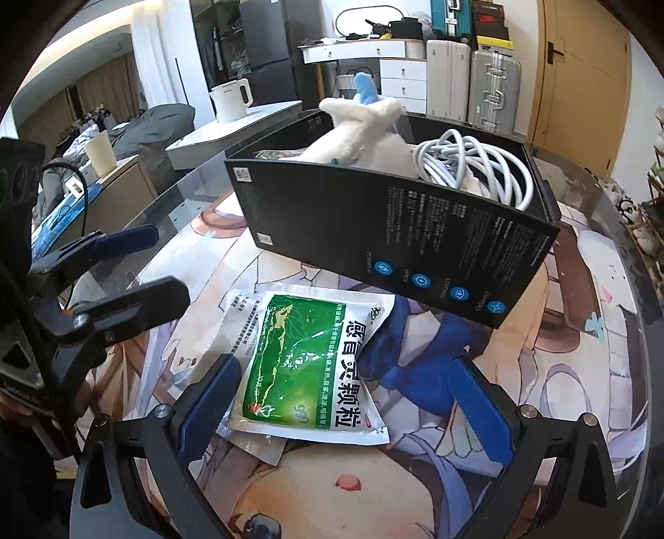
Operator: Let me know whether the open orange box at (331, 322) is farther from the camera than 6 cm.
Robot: Not visible
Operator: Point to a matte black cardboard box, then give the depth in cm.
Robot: (397, 232), 11.3 cm
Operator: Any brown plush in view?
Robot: No
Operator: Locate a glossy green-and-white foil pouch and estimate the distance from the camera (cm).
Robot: (308, 364), 10.6 cm
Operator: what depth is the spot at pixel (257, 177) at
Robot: 12.6 cm
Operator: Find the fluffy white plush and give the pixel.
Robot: (364, 123)
